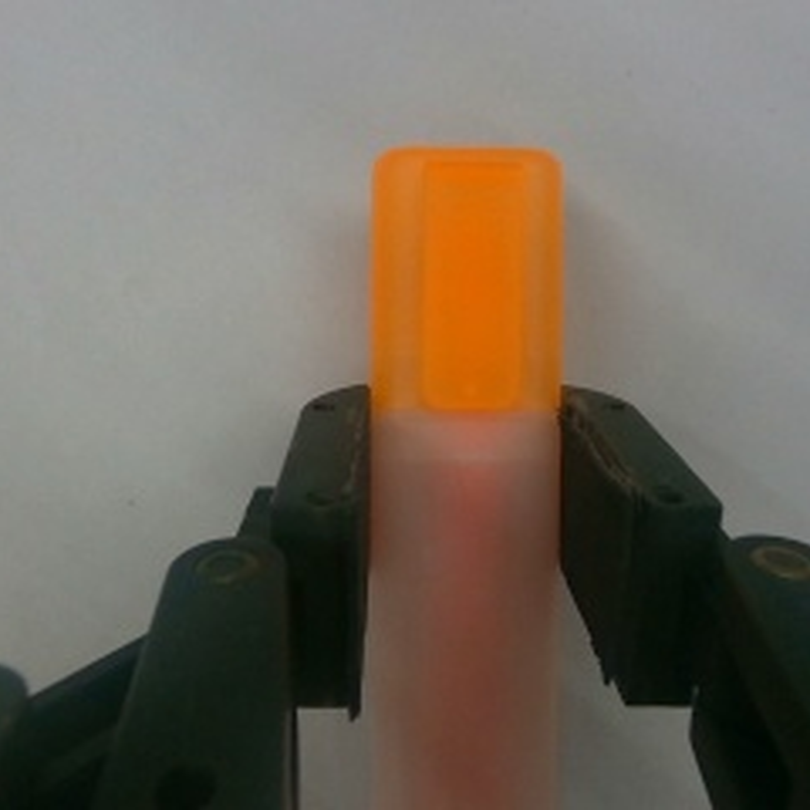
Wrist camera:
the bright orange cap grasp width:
23mm.
